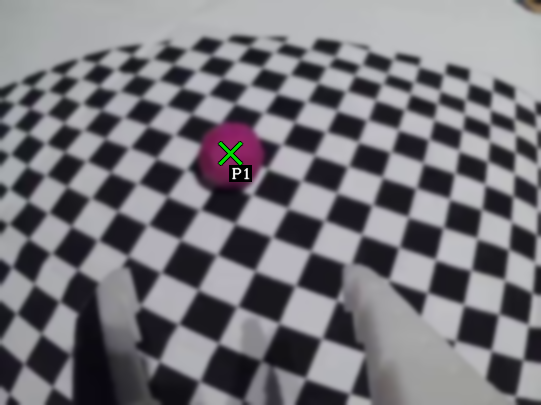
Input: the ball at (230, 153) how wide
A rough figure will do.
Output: Approx. 33 millimeters
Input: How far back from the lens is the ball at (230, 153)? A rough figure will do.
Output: Approx. 222 millimeters
